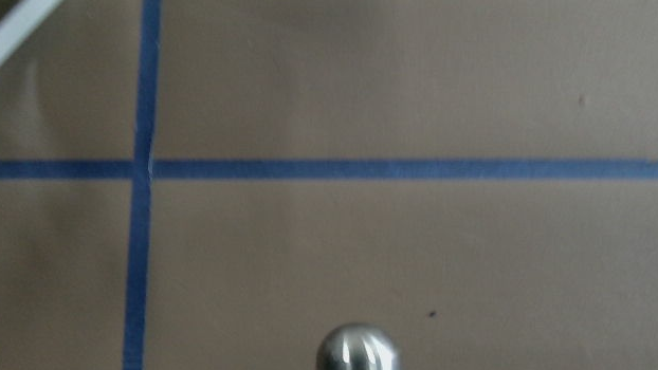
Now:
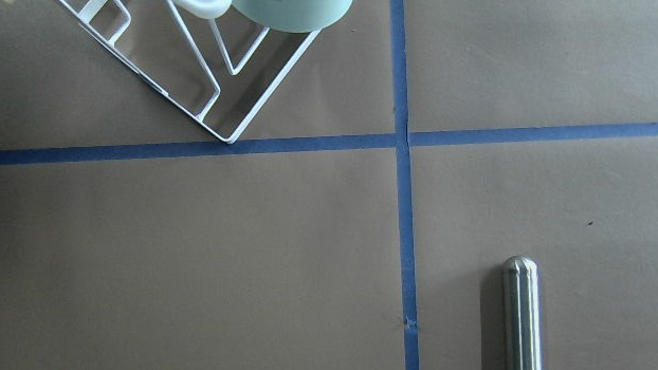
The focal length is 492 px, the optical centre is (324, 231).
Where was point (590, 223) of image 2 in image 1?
[432, 314]
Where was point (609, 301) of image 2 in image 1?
out of view
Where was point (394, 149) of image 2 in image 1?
[128, 182]
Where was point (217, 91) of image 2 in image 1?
out of view
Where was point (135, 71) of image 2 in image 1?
out of view
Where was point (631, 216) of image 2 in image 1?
[501, 307]
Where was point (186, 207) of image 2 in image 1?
out of view
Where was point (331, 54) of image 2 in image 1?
[56, 47]
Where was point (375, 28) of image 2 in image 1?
[119, 12]
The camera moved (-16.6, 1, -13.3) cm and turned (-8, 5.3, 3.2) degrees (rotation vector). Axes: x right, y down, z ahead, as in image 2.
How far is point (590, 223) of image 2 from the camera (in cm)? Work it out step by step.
Match in image 1: (432, 314)
Lens distortion: small
Without the rotation = (432, 314) rotated by (8, -5.3, -3.2) degrees = (386, 239)
Disparity in x = 386 - 590 = -204 px
Pixels from centre = 386 - 324 = 62 px
Depth = (focal length * move right - pixels from centre * move ahead) / disparity = (492 * (-16.6) - 62 * (-13.3)) / (-204) = (-8167.2 - (-824.6)) / (-204) = -7342.6 / (-204) = 36.0 cm
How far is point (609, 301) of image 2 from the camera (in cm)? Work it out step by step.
Match in image 1: out of view, so can't triangulate
Depth: about 36.3 cm
